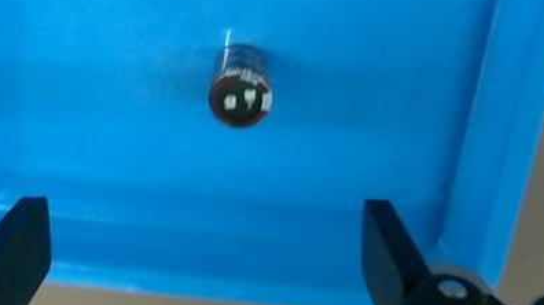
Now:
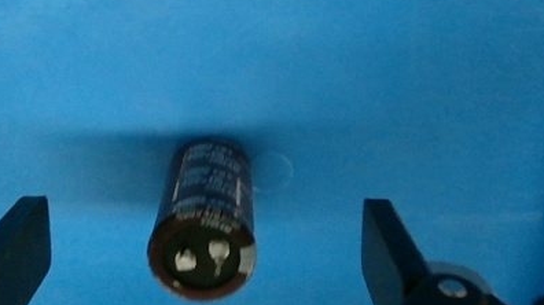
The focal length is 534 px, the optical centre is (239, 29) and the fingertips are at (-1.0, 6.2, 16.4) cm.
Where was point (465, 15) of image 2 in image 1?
out of view
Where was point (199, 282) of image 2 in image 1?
[237, 116]
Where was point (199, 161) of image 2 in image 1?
[236, 52]
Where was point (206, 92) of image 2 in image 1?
[239, 16]
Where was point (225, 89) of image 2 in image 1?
[251, 14]
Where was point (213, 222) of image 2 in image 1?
[247, 78]
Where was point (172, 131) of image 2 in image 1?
[216, 42]
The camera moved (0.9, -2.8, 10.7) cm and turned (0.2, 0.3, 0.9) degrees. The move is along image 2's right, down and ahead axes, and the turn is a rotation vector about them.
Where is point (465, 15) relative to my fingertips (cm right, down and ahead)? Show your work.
Same point in image 1: out of view, so can't triangulate
Estimated depth ≈ 17.7 cm
Right of the camera = (x − centre x) × depth / focal length = (465 − 239) × 17.7 / 534 = 7.5 cm
Down from the camera = (y − centre y) × depth / focal length = (15 − 29) × 17.7 / 534 = -0.5 cm
From the fingertips = (right, down, depth) − fingertips = (7.5, -0.5, 17.7) − (-1.0, 6.2, 16.4) = (8.5, -6.7, 1.3) cm
Between the fingers? no
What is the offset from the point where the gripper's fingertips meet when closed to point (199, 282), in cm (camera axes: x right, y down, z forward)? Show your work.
Same point in image 1: (237, 116)
Lens distortion: small
Corrected for the turn = (237, 116) rotated by (-0.2, -0.3, -0.9) degrees = (236, 118)
Parallax in y = 118 − 282 = -164 px
Pixels from centre = 118 − 29 = 89 px
Depth = (focal length × move down − pixels from centre × move ahead) / parallax = (534 × (-2.8) − 89 × 10.7) / (-164) = (-1495.2 − 952.3) / (-164) = -2447.5 / (-164) = 14.9 cm
Right of the camera = (x − centre x) × depth / focal length = (199 − 239) × 14.9 / 534 = -1.1 cm
Down from the camera = (y − centre y) × depth / focal length = (282 − 29) × 14.9 / 534 = 7.1 cm
From the fingertips = (right, down, depth) − fingertips = (-1.1, 7.1, 14.9) − (-1.0, 6.2, 16.4) = (-0.1, 0.9, -1.5) cm
Between the fingers? yes
